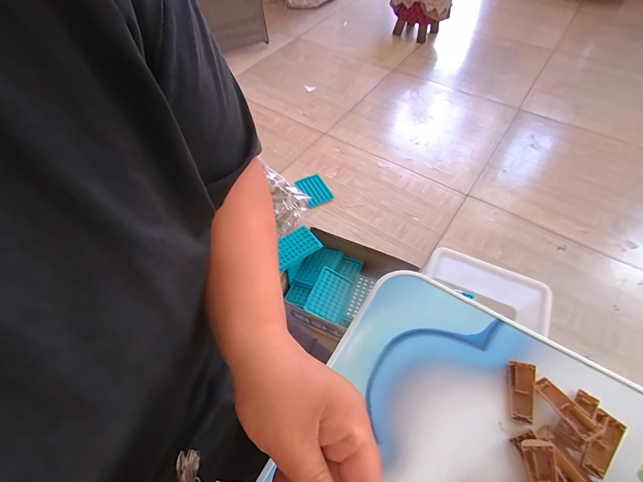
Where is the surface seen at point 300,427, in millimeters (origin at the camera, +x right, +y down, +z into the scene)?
(-12, 103, 176)

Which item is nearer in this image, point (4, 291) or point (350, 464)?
point (4, 291)

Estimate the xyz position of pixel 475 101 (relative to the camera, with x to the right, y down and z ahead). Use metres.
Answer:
(0.705, -0.638, 1.464)

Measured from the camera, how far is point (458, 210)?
106.6 cm

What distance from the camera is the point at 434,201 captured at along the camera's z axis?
109.1 centimetres

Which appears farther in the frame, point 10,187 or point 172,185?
point 172,185

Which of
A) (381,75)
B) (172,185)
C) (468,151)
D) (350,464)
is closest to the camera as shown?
(350,464)

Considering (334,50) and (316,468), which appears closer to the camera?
(316,468)

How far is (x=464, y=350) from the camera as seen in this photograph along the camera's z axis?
0.303 meters

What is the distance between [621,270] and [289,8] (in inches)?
83.43

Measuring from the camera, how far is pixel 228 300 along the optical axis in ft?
0.712

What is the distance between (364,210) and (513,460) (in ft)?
2.855

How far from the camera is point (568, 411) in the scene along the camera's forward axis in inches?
10.36

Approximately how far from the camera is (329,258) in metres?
0.880

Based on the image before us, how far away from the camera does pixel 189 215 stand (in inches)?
8.79

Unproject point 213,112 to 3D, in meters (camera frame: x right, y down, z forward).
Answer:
(-0.077, -0.093, 0.230)

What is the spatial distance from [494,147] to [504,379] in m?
1.203

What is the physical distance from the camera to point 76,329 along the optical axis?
0.156 meters

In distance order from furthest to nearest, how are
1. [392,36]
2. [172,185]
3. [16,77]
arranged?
[392,36] > [172,185] > [16,77]

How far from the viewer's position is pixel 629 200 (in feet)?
3.562

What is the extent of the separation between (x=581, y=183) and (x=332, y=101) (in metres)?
0.980

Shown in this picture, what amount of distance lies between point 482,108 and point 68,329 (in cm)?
164.4

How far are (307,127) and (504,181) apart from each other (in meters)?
0.801
